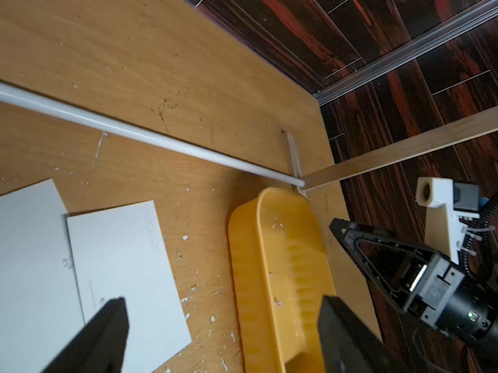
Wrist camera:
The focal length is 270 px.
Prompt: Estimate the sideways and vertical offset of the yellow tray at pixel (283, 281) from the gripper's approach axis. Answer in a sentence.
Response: In the gripper's own frame, pointing the fingers straight at the yellow tray at pixel (283, 281) calls for a shift of 0.101 metres right and 0.265 metres down.

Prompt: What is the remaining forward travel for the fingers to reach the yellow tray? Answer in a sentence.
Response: The axial distance from the jaws to the yellow tray is 0.235 metres.

